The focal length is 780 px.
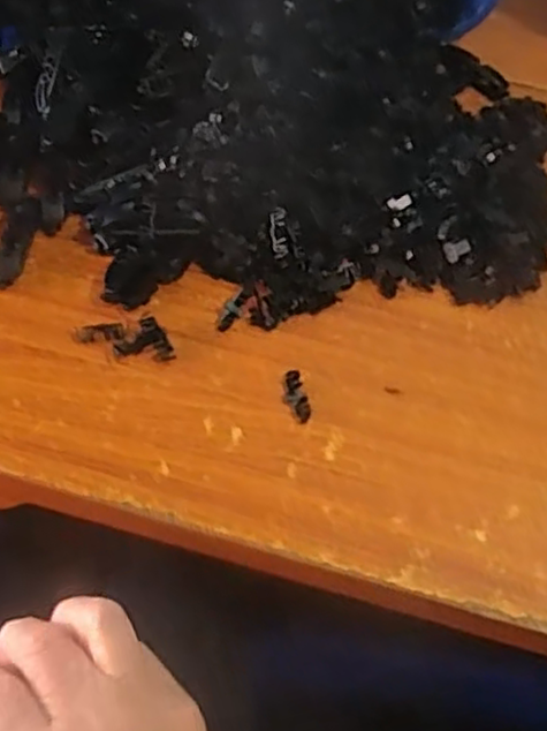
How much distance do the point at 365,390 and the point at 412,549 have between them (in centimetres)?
10.0

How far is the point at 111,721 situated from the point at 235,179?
0.35 m

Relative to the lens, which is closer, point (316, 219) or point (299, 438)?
point (299, 438)

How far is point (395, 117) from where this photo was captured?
624mm

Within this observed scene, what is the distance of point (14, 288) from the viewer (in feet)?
1.64

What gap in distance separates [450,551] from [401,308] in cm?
16.9

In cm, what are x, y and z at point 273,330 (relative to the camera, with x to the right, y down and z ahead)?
(-0.1, -2.5, 52.5)

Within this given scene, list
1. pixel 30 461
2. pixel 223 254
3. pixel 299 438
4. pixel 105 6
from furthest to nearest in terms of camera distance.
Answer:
1. pixel 105 6
2. pixel 223 254
3. pixel 299 438
4. pixel 30 461

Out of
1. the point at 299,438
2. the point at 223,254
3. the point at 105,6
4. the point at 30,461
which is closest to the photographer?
the point at 30,461

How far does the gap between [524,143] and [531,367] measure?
0.660 feet

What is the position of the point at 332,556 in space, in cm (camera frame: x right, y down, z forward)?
(2.9, 9.9, 44.7)

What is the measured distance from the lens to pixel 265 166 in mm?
544

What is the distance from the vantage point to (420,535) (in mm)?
463

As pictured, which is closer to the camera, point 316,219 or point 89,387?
point 89,387

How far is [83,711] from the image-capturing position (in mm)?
307

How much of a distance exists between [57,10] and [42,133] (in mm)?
145

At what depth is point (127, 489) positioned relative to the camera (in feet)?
1.45

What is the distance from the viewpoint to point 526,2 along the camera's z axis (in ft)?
2.96

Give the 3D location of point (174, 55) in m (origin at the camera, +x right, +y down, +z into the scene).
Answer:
(-0.080, -0.256, 0.618)

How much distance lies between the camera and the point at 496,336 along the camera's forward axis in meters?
0.56

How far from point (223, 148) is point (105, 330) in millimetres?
160

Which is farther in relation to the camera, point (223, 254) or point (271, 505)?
point (223, 254)

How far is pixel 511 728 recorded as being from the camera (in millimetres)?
761
